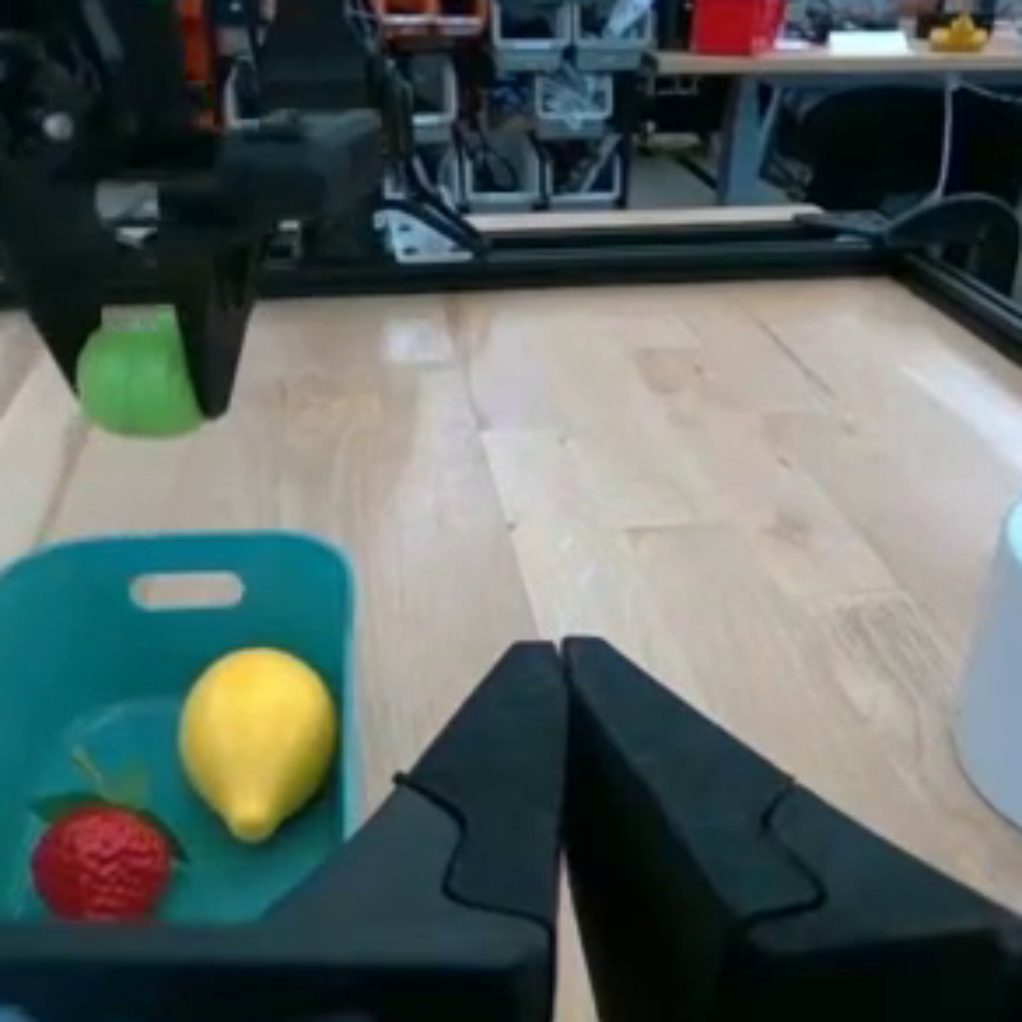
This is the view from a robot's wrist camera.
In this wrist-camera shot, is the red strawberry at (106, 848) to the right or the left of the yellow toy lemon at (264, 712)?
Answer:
left
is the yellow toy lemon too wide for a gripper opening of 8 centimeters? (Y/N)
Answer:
N
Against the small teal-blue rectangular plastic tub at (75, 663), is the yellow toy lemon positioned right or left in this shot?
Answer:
right
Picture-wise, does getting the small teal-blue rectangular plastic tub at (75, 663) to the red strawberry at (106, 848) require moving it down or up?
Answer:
down
